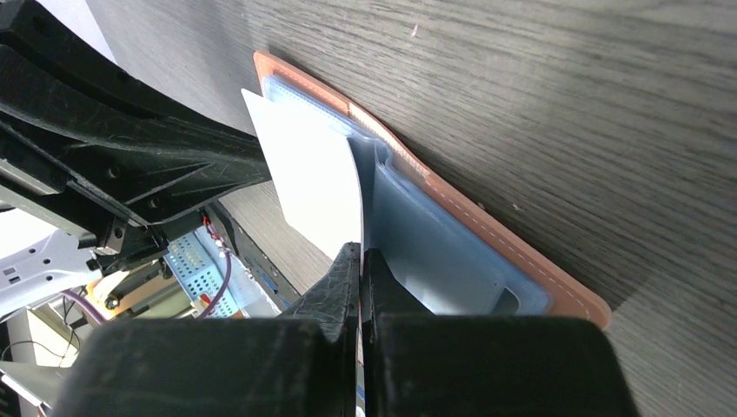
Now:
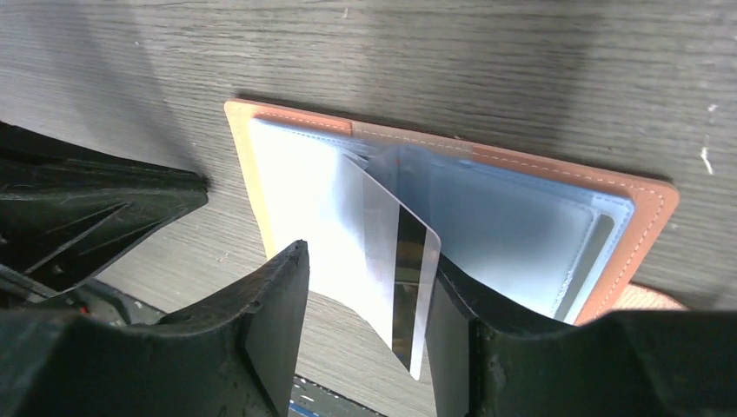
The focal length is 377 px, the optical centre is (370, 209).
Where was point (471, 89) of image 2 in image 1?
[541, 159]
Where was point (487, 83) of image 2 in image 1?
[562, 159]
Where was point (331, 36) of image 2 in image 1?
[398, 53]
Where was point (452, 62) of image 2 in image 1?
[524, 121]
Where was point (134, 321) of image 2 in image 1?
[236, 241]
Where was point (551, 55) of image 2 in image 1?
[660, 152]
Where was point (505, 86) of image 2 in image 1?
[585, 170]
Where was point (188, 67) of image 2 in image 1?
[277, 48]
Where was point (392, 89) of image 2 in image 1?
[452, 129]
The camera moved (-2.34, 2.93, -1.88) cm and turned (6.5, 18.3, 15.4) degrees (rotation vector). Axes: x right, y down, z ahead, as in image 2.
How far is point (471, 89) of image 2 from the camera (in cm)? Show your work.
Match in image 1: (541, 159)
Lens distortion: small
With the camera's turn undone = (541, 159) rotated by (-6.5, -18.3, -15.4) degrees = (399, 180)
Parallax in y = 180 − 89 = 91 px
Pixels from centre = 180 − 209 = -29 px
Depth = (focal length × move down − pixels from centre × move ahead) / parallax = (377 × 2.93 − (-29) × (-1.88)) / 91 = (1104.61 − 54.52) / 91 = 1050.09 / 91 = 11.5 cm
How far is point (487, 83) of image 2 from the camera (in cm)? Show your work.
Match in image 1: (562, 159)
Lens distortion: small
With the camera's turn undone = (562, 159) rotated by (-6.5, -18.3, -15.4) degrees = (415, 176)
Parallax in y = 176 − 83 = 93 px
Pixels from centre = 176 − 209 = -33 px
Depth = (focal length × move down − pixels from centre × move ahead) / parallax = (377 × 2.93 − (-33) × (-1.88)) / 93 = (1104.61 − 62.04) / 93 = 1042.57 / 93 = 11.2 cm
